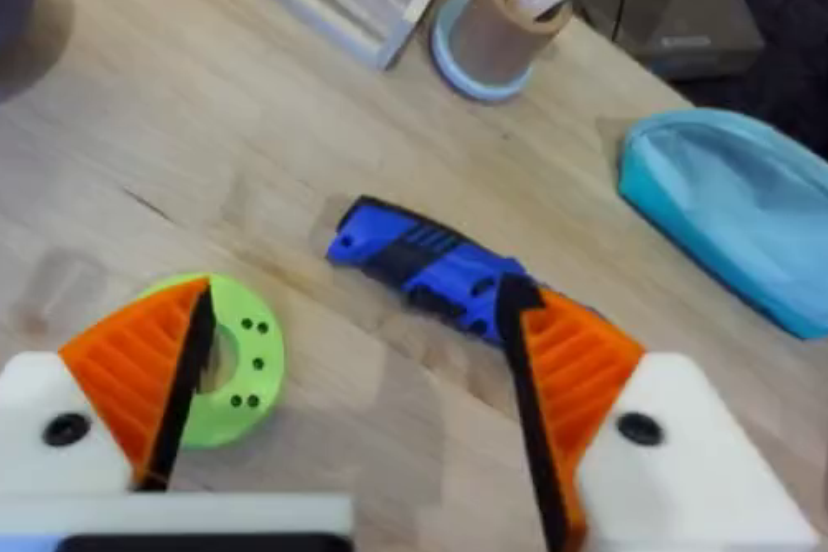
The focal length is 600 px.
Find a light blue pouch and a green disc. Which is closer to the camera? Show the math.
Light blue pouch: pixel (743, 196), depth ≈ 41.1 cm
Green disc: pixel (230, 409), depth ≈ 30.5 cm
Compare the depths: 30.5 < 41.1
Closer: green disc
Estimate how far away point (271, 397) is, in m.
0.31
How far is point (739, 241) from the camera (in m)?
0.42
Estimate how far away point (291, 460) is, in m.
0.33
